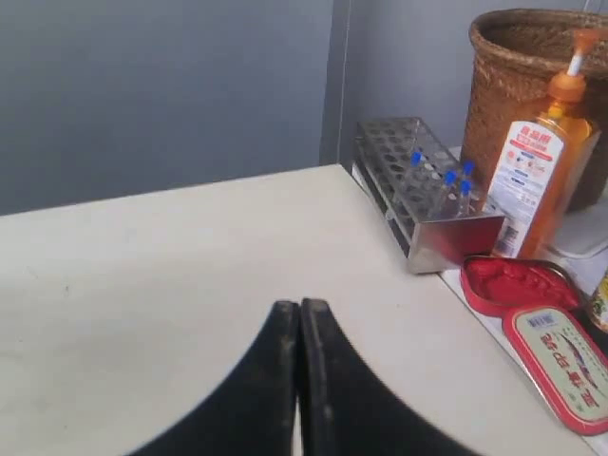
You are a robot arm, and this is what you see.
What is the depth value of the pump bottle at pixel x=537, y=172? Don't use digits.
Answer:
fifty-four centimetres
Tell me which of the spot at x=235, y=166 and the wicker basket at pixel x=517, y=66 sits nearer to the lens.
Answer:
the wicker basket at pixel x=517, y=66
Report the depth value at the spot at x=455, y=402. Don't use digits.
Answer:
forty-seven centimetres
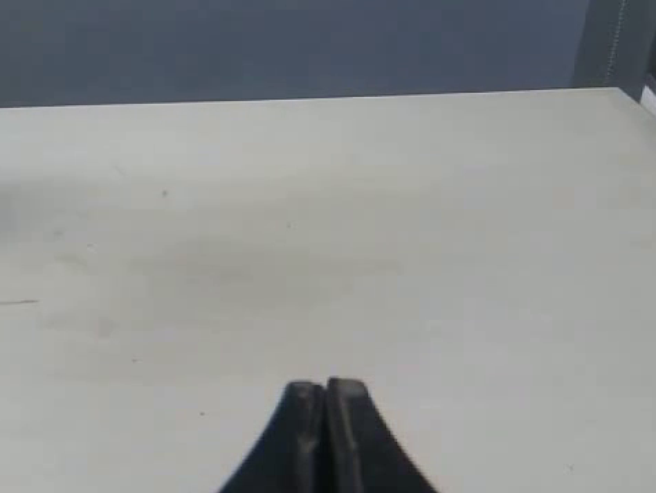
What is the depth value of the spot at x=267, y=14? Don't use digits.
Answer:
ninety-two centimetres
Tell me which of the spot at x=54, y=312 and the spot at x=613, y=60 sits nearer to the lens.
Answer:
the spot at x=54, y=312
Report the depth value at the spot at x=563, y=421. Don't use digits.
Answer:
thirty-four centimetres
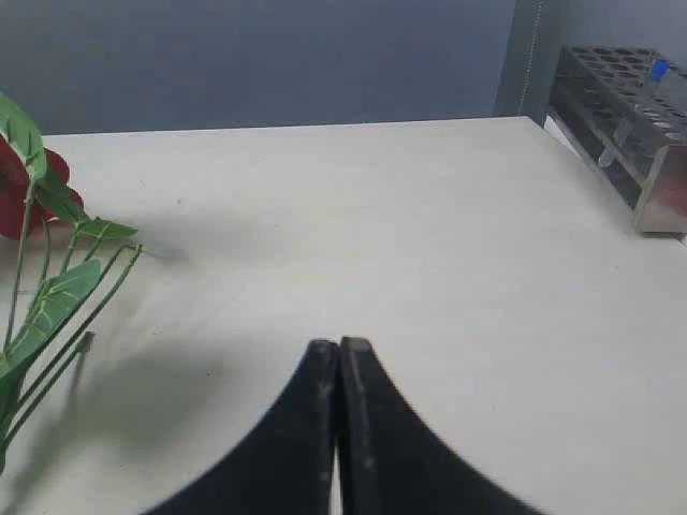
What is the depth value of the test-tube rack at pixel x=634, y=119? Don't use digits.
Answer:
forty-eight centimetres
Tell me which of the spot at x=293, y=74 and the spot at x=490, y=144 sits nearer to the lens.
Answer:
the spot at x=490, y=144
Report the depth value at the spot at x=511, y=78. Don't use digits.
Answer:
ninety-nine centimetres
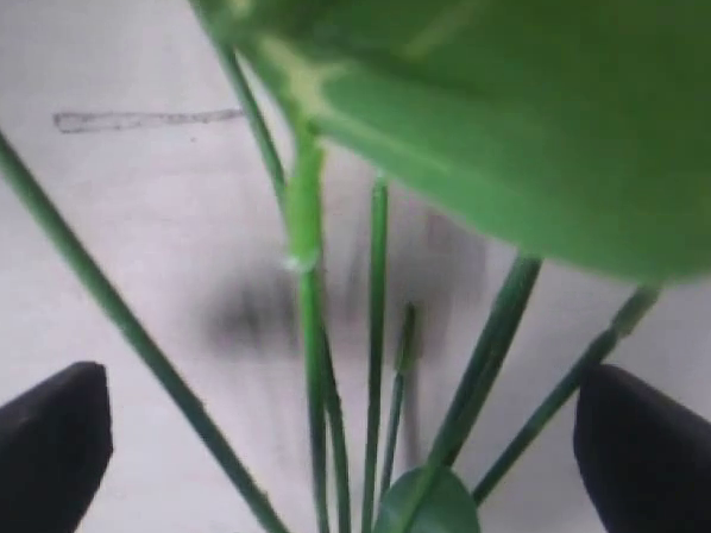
What is the depth value of the flower stems at pixel x=310, y=284? Don't use digits.
Answer:
fifteen centimetres
Tell me which of the spot at x=636, y=531 and the spot at x=459, y=377 sits nearer to the lens.
Answer:
the spot at x=636, y=531
Report the depth value at the spot at x=17, y=4. Don't use digits.
Answer:
eleven centimetres
